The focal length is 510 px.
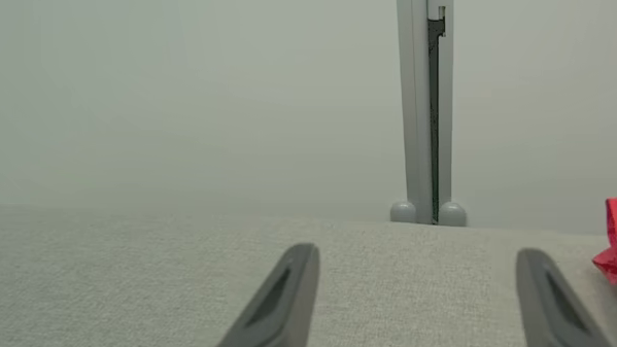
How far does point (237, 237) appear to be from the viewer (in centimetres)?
43.5

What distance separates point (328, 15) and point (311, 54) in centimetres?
5.4

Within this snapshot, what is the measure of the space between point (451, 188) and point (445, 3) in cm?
24.4

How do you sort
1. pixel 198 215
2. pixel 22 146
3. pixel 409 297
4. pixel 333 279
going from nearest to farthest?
pixel 409 297, pixel 333 279, pixel 198 215, pixel 22 146

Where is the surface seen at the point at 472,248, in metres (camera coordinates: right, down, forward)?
(0.124, 0.057, 0.371)

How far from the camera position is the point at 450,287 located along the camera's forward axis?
0.32m

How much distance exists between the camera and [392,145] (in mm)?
701

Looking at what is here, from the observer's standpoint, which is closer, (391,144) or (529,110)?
(529,110)

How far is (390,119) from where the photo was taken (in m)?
0.69

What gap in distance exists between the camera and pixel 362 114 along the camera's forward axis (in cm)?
70.2

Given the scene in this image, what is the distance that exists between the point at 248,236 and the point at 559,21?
1.406 feet

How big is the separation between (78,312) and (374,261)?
0.633ft

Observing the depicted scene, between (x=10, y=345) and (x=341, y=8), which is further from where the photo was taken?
(x=341, y=8)

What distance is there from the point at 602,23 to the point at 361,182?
37.7 cm

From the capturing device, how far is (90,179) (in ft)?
3.06

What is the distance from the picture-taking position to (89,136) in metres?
0.90

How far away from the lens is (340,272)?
35.5 cm

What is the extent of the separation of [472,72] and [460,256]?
34.0 centimetres

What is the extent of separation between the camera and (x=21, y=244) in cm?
46.8

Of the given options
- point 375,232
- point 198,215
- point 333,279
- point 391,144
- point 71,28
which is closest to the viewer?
point 333,279

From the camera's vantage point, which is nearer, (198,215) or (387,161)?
(198,215)

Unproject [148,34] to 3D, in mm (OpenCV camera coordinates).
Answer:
(-211, -188, 776)

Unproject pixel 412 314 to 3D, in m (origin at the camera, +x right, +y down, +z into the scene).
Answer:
(0.062, 0.085, 0.294)
